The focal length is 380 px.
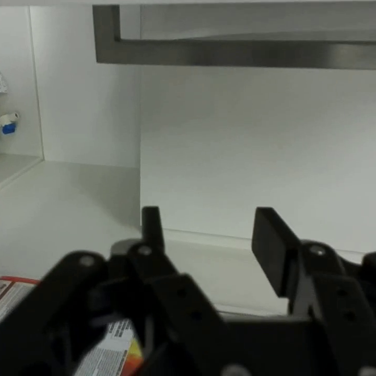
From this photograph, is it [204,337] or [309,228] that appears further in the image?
[309,228]

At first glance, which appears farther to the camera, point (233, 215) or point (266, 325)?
point (233, 215)

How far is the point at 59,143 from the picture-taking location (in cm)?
87.5

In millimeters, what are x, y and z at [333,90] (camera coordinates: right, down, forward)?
(162, -110, 461)

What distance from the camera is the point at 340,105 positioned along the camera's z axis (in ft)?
1.53

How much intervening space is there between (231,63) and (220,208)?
35.1cm

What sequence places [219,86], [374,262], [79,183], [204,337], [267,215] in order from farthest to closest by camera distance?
[79,183], [219,86], [267,215], [374,262], [204,337]

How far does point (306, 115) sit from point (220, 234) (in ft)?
0.65

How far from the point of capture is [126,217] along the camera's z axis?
0.64m

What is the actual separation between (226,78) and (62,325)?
1.380 feet

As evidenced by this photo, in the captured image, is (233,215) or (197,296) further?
(233,215)

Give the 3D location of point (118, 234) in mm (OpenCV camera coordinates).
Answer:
(-109, 73, 590)

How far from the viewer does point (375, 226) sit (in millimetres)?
518

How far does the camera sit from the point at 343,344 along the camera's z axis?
0.08 m

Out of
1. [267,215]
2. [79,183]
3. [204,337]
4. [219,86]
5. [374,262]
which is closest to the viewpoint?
[204,337]

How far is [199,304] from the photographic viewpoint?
93 mm

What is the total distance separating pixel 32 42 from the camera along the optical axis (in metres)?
0.79

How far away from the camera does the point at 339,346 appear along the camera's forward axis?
3.15 inches

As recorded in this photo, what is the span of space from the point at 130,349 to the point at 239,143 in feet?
0.91

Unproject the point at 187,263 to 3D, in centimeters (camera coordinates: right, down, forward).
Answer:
(-0.1, 10.3, 52.5)

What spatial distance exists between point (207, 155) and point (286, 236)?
1.228ft

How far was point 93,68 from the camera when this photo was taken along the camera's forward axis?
0.80m

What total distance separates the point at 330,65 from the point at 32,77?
77.2 centimetres
